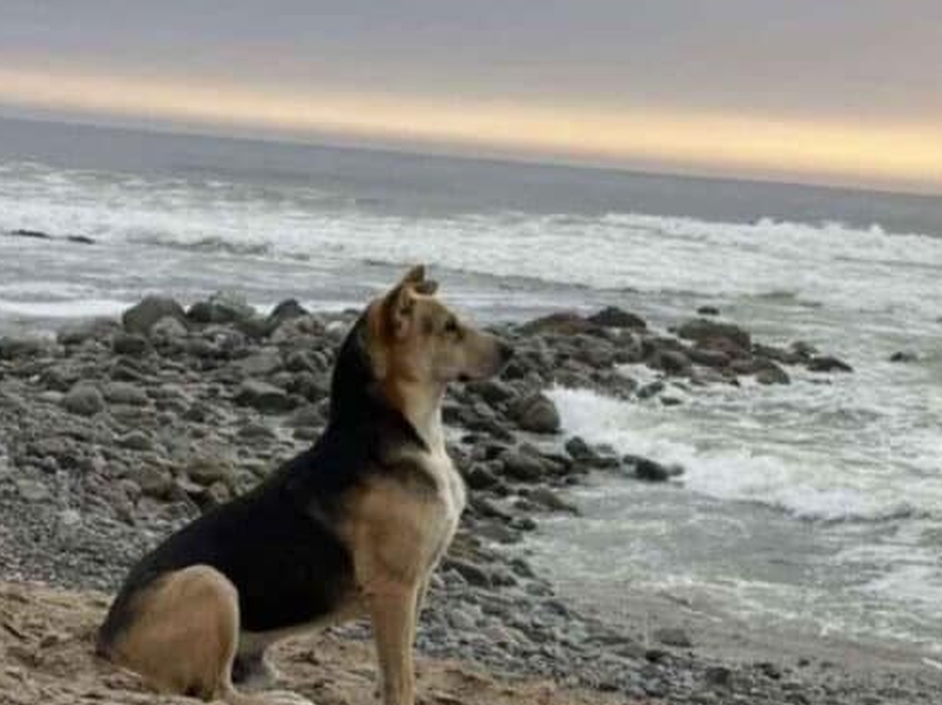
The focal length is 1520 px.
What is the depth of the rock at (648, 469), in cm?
1378.1
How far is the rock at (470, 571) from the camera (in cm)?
951.6
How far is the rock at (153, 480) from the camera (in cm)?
1031.2
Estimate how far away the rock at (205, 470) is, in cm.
1089.1
